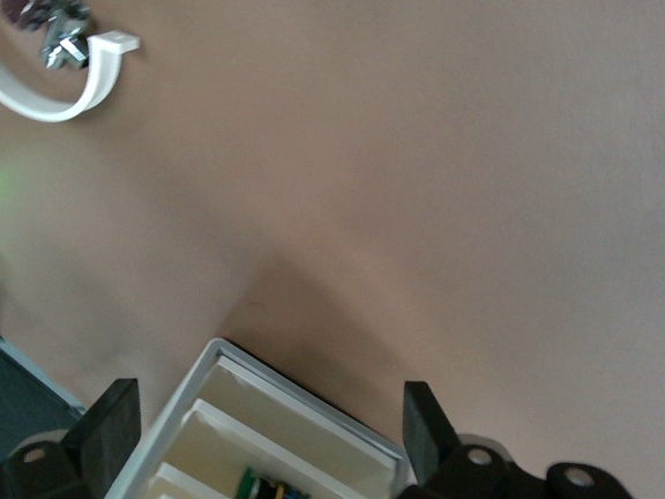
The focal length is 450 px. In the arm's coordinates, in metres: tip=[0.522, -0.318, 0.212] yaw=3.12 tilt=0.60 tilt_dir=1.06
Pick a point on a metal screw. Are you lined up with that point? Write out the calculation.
Metal screw: pixel (576, 476)
Going straight down, the gripper lands at: (373, 158)
Offset right in the image ≈ 0.083 m
Offset up in the image ≈ 0.047 m, ignoring height (the point only appears below the landing spot because of the viewpoint)
Image right, in the arm's axes = (cos(yaw), sin(yaw)) = (cos(3.12), sin(3.12)) = (-1.000, 0.022)
Image up, in the arm's axes = (-sin(yaw), cos(yaw)) = (-0.022, -1.000)
Move = offset right * image right + offset up * image up = 0.083 * (-1.000, 0.022) + 0.047 * (-0.022, -1.000) = (-0.084, -0.045) m
Goal = tip + move = (0.522, -0.318) + (-0.084, -0.045) = (0.438, -0.363) m
Length of the move = sqrt((-0.084)^2 + (-0.045)^2) = 0.095 m
Lined up (within 0.02 m)? 0.095 >= 0.02, so no
